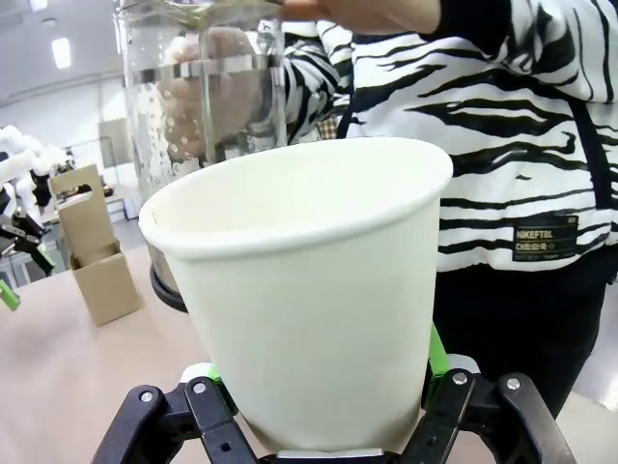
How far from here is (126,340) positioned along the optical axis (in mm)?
402

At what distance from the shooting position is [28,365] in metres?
0.34

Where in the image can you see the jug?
(209, 107)

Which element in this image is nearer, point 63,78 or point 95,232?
point 95,232

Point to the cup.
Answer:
(309,280)

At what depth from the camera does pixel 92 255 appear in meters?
0.51

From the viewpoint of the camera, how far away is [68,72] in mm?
4319

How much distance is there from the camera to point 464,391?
9.8cm

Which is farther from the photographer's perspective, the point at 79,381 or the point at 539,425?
the point at 79,381

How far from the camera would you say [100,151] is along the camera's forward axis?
5192mm

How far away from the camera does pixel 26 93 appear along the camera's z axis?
4098 millimetres

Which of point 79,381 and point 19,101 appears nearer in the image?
point 79,381

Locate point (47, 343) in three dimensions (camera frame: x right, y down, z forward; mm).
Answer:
(-382, 152, 396)

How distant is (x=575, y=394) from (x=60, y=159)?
2.94 meters

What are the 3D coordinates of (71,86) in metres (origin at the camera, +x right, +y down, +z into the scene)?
(-4.034, -2.595, 4.598)

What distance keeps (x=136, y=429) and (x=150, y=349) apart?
33.2cm

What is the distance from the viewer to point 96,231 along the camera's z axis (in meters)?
0.50

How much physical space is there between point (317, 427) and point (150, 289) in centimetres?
52.4

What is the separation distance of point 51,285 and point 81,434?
51.2 cm
